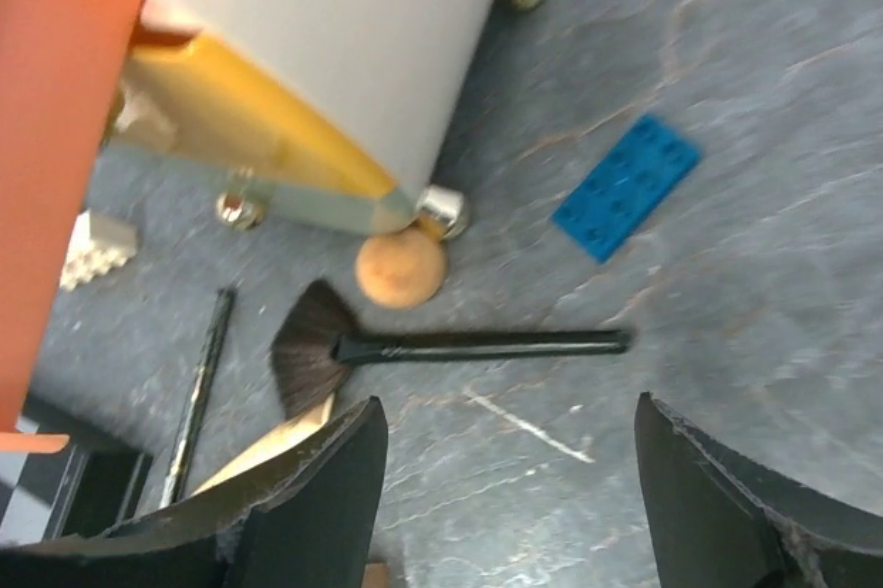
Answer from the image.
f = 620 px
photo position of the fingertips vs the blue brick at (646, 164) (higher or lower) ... lower
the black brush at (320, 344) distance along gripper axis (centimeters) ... 11.6
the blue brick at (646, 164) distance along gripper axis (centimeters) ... 14.7
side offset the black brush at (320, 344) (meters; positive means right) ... -0.098
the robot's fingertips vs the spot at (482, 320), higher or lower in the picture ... lower
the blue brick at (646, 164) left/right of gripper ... right
